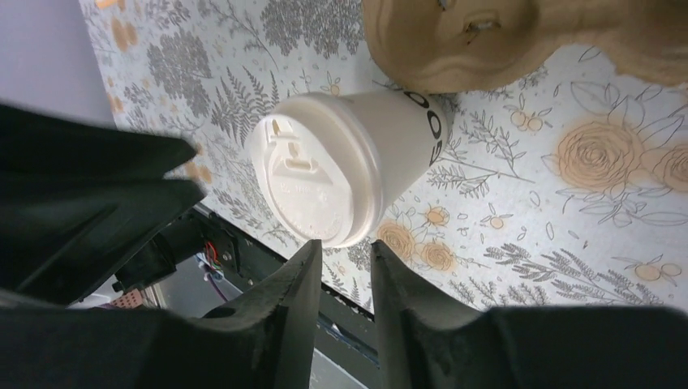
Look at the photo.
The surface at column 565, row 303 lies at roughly 24.7 cm from the camera.
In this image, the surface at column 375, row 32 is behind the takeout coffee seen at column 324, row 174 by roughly 3.3 cm.
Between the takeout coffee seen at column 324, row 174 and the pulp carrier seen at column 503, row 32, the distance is 12.8 cm.
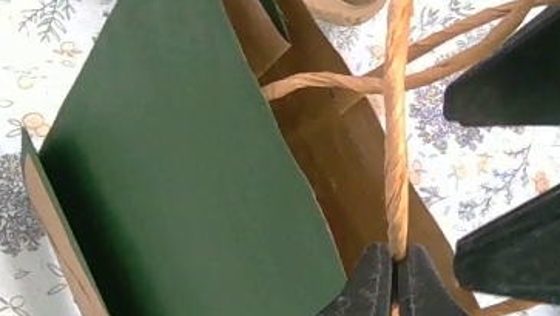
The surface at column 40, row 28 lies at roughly 44.1 cm from the camera.
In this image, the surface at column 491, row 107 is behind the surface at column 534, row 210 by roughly 6.2 cm.
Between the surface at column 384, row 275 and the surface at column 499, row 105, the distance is 9.7 cm.
